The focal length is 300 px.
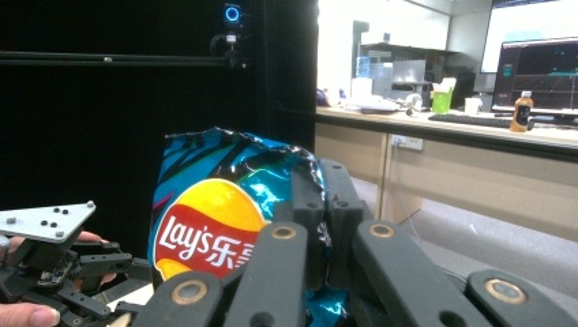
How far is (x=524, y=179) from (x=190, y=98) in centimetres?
148.3

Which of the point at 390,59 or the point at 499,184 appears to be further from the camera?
the point at 390,59

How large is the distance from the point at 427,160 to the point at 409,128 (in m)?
0.54

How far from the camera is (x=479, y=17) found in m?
3.63

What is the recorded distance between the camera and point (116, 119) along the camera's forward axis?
1.14 meters

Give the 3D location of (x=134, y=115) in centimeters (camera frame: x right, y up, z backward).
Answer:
(-61.2, 20.0, -117.4)

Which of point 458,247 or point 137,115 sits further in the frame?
point 458,247

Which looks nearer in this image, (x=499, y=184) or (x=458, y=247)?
(x=499, y=184)

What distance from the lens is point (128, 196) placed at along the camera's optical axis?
1.24 metres

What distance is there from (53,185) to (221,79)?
2.577 ft

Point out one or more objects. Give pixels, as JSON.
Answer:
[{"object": "blue crisp bag", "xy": [218, 218]}]

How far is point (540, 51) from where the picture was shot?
54.46 inches

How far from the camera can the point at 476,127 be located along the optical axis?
1.14m

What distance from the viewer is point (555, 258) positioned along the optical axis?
5.302 feet

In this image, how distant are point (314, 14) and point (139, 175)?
1.01 meters

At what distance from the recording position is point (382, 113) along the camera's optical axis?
5.462ft

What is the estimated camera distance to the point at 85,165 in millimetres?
1101

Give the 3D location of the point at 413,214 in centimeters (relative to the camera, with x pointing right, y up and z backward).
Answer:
(88.5, -34.7, -208.0)
